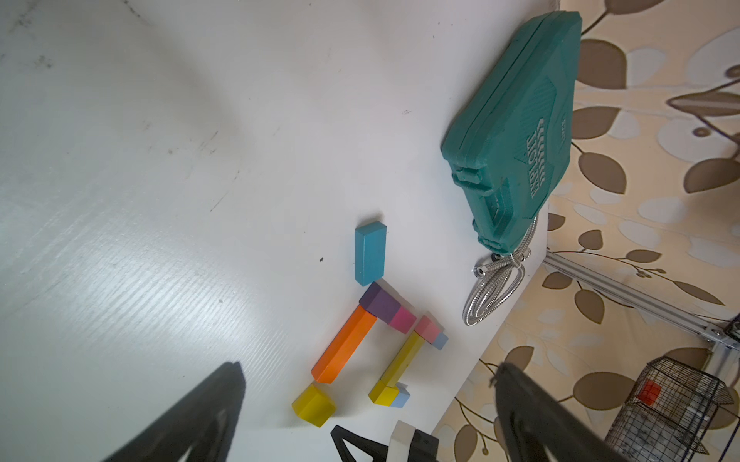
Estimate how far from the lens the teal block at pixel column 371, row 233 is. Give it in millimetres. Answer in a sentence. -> From where the picture was taken, the teal block at pixel column 371, row 233 is about 248 mm away.
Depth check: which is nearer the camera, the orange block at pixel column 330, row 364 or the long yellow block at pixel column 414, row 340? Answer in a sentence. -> Between the orange block at pixel column 330, row 364 and the long yellow block at pixel column 414, row 340, the one more in the foreground is the orange block.
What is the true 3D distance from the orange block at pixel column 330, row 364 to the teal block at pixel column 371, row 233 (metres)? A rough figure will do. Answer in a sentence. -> A string stretched from the orange block at pixel column 330, row 364 to the teal block at pixel column 371, row 233 would measure 0.15 m.
